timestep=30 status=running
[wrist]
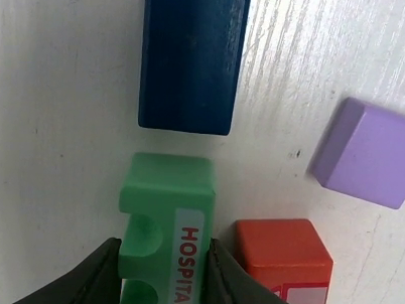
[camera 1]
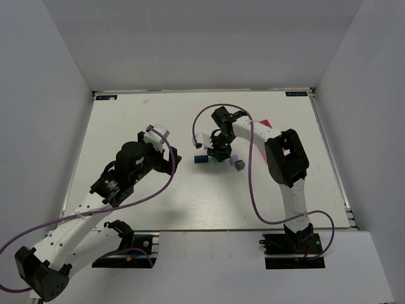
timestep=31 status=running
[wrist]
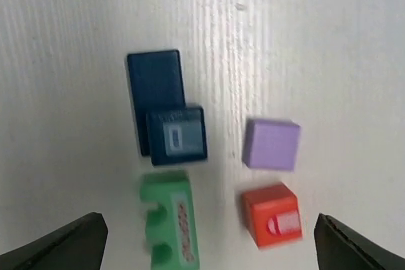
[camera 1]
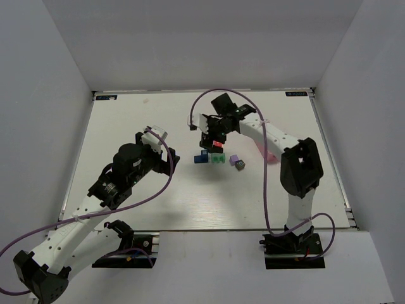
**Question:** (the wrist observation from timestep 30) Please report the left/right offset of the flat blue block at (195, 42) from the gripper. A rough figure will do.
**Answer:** Should be 11 millimetres to the right.

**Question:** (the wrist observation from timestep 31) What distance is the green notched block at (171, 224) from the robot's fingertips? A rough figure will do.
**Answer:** 85 millimetres away.

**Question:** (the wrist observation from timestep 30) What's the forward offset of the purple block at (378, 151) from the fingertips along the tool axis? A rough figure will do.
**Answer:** 14 millimetres forward.

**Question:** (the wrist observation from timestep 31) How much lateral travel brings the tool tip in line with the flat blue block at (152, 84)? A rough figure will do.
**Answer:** 36 millimetres to the left, approximately.

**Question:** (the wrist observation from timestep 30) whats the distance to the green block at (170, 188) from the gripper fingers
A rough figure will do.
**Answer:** Approximately 37 millimetres.

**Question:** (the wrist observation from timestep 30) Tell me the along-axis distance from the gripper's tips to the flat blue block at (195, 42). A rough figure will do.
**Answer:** 27 millimetres.

